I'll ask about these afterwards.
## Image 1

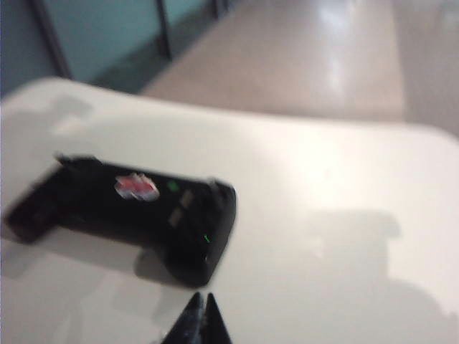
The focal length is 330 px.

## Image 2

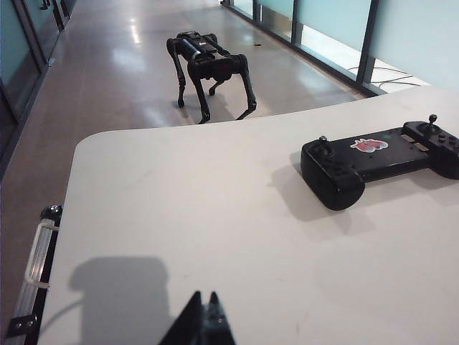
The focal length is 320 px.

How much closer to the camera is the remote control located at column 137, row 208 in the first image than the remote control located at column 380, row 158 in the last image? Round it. 10cm
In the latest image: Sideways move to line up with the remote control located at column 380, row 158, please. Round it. 20cm right
